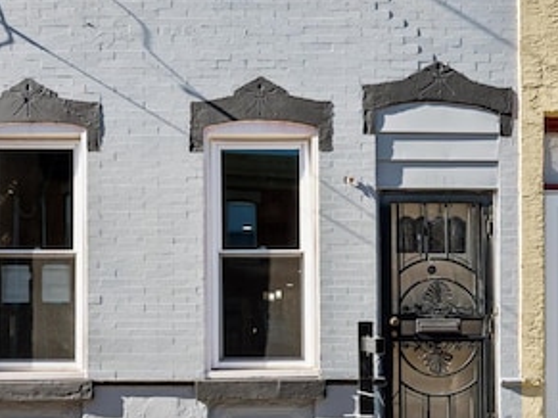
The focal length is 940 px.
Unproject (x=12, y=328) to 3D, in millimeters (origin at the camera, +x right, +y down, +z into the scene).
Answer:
(-1882, 848, 6657)

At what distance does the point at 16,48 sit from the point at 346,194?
2504mm

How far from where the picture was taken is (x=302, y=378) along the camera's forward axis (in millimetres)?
6445

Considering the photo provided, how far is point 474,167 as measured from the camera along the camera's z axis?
260 inches

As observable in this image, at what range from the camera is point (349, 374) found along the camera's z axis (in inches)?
255

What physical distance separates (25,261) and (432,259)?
113 inches

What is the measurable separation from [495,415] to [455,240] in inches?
49.1

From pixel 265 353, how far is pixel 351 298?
74 centimetres

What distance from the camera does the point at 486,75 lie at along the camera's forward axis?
6636mm

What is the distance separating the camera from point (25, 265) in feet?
21.9

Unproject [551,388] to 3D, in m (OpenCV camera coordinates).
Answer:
(1.93, 1.27, 6.62)

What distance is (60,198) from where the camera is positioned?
22.0 ft

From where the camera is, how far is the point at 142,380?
21.2ft

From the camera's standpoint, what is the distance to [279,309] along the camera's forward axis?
6684 mm

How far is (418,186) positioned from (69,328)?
2.65 metres

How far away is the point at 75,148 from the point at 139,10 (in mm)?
1060

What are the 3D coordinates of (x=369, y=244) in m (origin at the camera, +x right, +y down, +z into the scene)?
(0.62, 0.25, 6.53)

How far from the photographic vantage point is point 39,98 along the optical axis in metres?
6.57
